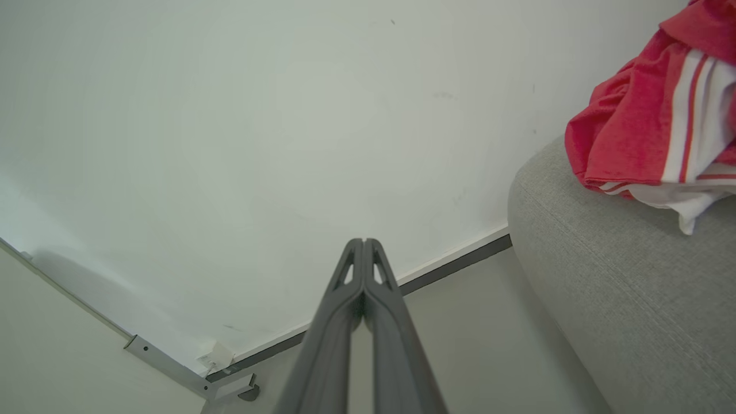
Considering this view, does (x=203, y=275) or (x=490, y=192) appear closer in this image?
(x=490, y=192)

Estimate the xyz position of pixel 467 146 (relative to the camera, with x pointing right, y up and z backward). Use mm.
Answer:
(220, 182, -604)

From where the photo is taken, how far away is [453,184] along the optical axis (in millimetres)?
650

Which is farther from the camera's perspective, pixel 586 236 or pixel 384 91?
pixel 384 91

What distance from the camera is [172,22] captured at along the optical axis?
502mm

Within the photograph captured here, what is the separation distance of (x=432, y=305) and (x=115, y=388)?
84.5 centimetres

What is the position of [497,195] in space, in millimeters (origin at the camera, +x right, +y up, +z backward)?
(311, 82, -661)

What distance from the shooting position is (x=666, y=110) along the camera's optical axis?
0.18 meters

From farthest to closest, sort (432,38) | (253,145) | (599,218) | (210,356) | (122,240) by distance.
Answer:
1. (210,356)
2. (122,240)
3. (253,145)
4. (432,38)
5. (599,218)

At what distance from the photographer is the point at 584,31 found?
486 mm

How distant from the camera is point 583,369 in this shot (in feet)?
1.47

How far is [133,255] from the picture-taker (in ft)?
2.58

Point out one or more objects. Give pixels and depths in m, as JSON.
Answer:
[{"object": "clothing", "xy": [650, 121], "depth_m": 0.191}, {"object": "seat", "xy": [603, 287], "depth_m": 0.229}]

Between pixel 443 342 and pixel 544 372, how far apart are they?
0.700 feet

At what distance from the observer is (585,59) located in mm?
510

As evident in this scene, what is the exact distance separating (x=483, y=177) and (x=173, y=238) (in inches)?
32.00

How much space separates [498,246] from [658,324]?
564mm

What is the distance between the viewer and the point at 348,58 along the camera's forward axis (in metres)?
0.53
